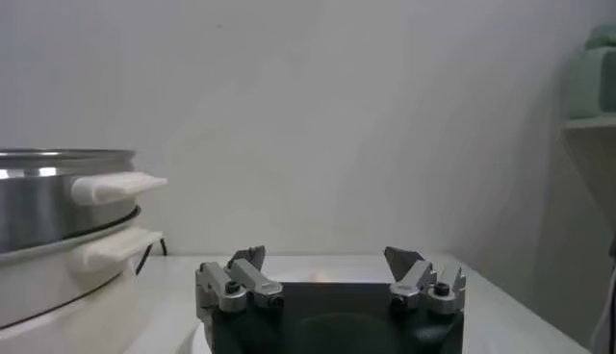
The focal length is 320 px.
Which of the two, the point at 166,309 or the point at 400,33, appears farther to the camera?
the point at 400,33

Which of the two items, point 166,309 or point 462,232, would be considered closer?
point 166,309

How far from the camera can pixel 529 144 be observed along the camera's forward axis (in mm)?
652

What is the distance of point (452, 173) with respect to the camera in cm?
65.3

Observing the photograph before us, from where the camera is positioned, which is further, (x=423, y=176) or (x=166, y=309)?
(x=423, y=176)

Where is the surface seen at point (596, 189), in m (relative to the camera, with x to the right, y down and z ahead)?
(0.613, 0.023, 0.672)

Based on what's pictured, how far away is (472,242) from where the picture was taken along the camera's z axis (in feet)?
2.216

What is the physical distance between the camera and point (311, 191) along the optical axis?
2.095 ft

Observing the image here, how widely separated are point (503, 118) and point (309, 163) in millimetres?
410

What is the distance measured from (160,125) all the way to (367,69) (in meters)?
0.413

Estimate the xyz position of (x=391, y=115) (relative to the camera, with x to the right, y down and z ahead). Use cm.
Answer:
(15.9, -12.5, 63.0)

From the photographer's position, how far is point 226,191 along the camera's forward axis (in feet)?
2.060

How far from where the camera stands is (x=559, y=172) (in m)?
0.663

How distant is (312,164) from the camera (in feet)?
2.072

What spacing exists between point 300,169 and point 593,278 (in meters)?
0.700

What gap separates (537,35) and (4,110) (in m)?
1.038

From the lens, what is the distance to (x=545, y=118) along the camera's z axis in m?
0.646

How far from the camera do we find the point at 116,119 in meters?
0.595

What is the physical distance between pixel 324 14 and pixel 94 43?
43.0 centimetres

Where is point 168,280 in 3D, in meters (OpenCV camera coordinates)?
(-0.246, 0.176, 0.541)

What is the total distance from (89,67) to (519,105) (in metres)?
0.842
